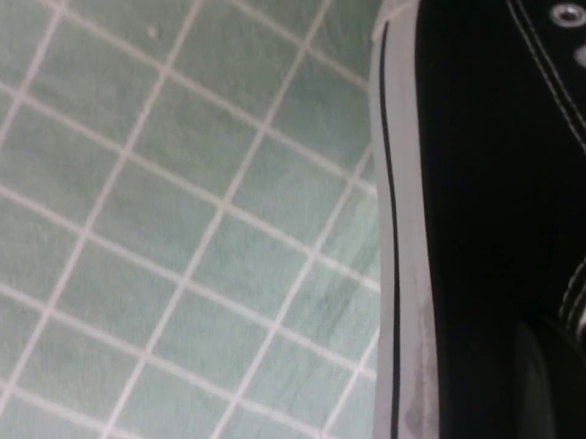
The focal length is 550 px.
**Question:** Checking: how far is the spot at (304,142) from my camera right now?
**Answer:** 260 millimetres

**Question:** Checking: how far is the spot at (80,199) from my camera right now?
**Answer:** 258 millimetres

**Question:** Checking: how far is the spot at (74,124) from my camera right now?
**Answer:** 252 millimetres

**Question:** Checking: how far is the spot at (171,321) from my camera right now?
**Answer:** 270 millimetres

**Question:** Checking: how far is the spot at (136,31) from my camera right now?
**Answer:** 248 millimetres

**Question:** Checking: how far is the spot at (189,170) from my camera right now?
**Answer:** 259 millimetres

